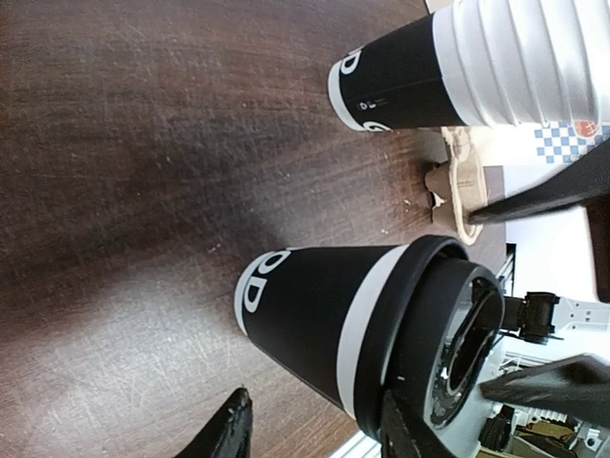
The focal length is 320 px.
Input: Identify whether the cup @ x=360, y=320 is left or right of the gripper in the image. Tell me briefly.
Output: Right, judging by the image.
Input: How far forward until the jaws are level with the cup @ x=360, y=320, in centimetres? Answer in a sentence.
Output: It's 1.8 cm.
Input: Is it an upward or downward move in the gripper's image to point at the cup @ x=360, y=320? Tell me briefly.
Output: Up from the camera's view.
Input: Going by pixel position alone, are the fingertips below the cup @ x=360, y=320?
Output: Yes.
